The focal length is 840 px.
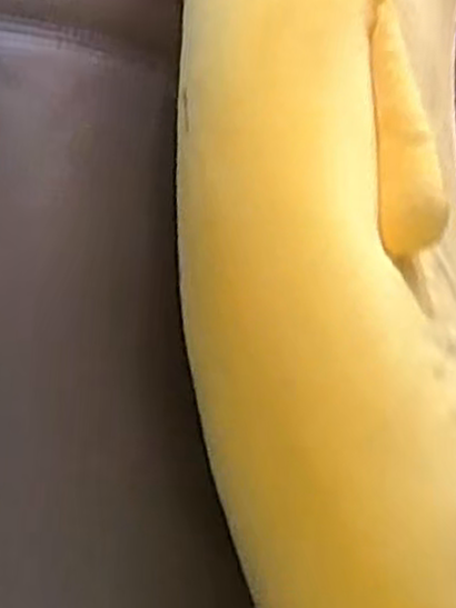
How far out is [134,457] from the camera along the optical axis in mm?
598

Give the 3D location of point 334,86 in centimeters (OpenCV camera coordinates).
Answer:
(5.3, -11.0, 41.0)

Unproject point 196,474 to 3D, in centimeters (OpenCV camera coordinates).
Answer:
(-2.2, 11.9, 61.1)

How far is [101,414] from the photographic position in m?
0.595

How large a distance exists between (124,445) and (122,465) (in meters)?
0.014

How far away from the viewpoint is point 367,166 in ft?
1.344

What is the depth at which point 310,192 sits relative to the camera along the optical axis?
40.7 cm

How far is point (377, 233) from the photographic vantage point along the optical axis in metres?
0.411

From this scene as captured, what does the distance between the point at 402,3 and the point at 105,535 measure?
0.396m

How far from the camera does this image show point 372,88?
423 millimetres

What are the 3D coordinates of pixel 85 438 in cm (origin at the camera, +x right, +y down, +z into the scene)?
(-9.8, 9.0, 58.6)

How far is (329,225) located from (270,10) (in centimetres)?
11.3

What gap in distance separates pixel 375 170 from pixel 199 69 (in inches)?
4.19

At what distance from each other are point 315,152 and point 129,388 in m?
0.262

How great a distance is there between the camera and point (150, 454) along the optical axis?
0.602 m

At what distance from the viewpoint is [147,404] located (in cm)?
60.6

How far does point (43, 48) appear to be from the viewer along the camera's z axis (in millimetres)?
475

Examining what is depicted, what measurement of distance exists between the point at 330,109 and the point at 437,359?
0.440 ft
